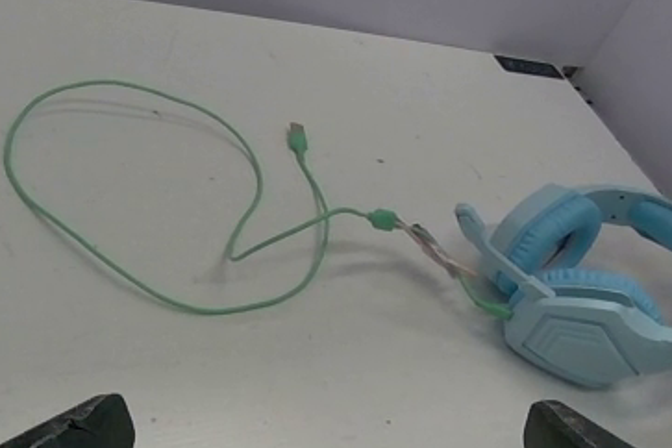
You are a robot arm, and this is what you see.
Prompt: If the padded earcup at (569, 278) were pushed sideways toward the image's nearest edge, would it go left or right?
Response: right

Prompt: Starting from the middle of the photo, should the arm slide left or right to touch the padded earcup at (569, 278)?
Response: right

